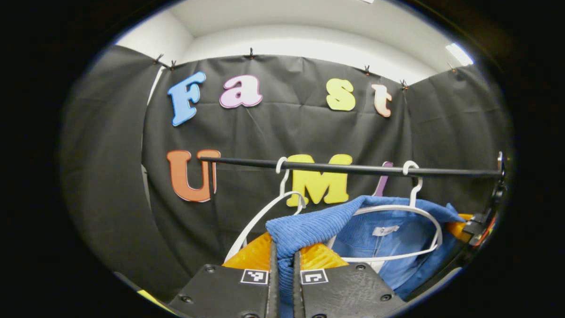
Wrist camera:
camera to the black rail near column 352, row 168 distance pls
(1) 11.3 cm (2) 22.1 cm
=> (2) 22.1 cm
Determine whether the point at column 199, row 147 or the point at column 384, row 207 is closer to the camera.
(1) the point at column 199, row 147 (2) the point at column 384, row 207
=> (2) the point at column 384, row 207
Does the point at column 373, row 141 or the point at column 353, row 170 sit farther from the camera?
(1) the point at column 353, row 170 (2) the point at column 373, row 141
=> (2) the point at column 373, row 141
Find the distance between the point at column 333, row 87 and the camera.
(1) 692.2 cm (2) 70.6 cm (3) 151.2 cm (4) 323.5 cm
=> (2) 70.6 cm
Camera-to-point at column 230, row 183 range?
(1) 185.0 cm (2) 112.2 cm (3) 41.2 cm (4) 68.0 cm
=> (4) 68.0 cm
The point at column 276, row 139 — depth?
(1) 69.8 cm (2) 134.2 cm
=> (1) 69.8 cm
